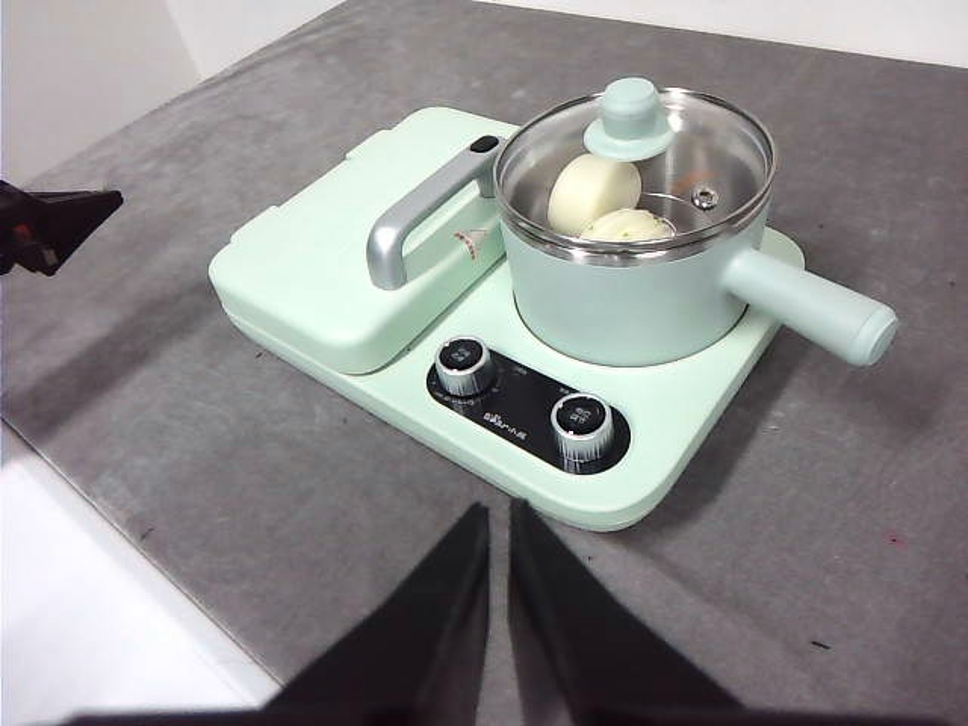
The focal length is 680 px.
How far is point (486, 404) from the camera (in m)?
0.40
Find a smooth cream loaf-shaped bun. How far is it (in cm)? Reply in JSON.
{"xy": [593, 188], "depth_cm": 40.9}
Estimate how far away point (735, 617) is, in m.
0.35
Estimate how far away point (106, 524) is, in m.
0.46
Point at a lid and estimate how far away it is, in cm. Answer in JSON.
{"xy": [707, 177], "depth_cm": 41.0}
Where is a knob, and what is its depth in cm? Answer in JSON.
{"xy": [465, 366], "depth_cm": 39.7}
